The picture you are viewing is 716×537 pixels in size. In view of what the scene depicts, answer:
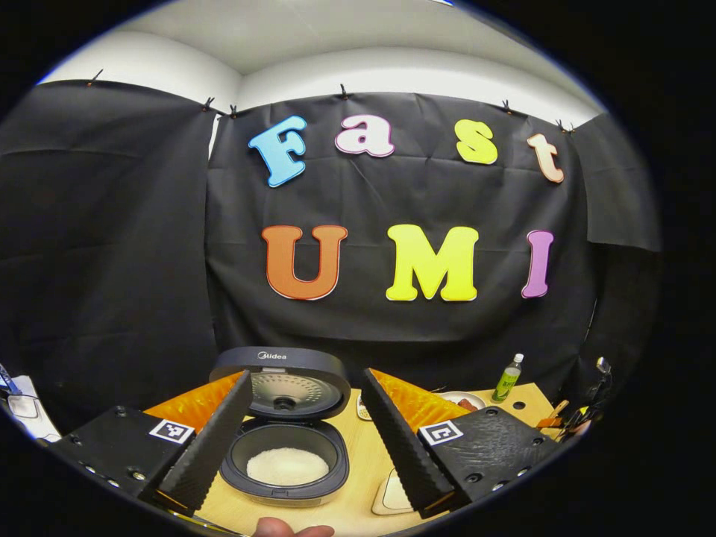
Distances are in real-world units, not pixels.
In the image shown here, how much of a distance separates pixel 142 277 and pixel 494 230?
121.1 centimetres

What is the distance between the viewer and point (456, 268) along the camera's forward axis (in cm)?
78.1

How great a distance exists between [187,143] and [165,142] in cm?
10.6

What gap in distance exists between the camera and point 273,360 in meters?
0.247

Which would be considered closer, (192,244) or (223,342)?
(192,244)

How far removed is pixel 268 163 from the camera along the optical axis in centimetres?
79.6

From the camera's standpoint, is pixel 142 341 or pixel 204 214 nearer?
pixel 142 341

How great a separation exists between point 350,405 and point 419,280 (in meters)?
0.505

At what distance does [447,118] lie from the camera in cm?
72.2

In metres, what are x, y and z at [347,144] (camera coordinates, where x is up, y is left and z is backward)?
(0.519, 0.017, -0.770)

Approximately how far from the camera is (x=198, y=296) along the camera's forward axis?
0.735 m

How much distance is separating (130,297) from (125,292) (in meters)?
0.025

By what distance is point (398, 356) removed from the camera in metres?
0.794

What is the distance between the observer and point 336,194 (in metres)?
0.794

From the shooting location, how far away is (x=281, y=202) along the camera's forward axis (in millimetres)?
809

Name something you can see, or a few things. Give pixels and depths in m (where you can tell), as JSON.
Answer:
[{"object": "white plate", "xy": [464, 400], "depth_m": 0.569}, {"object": "green bottle", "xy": [508, 379]}, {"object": "rice cooker", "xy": [286, 425], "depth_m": 0.317}]

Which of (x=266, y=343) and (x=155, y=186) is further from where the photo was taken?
(x=266, y=343)

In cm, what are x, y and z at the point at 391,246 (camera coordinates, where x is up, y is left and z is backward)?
(8.4, -11.7, -80.0)
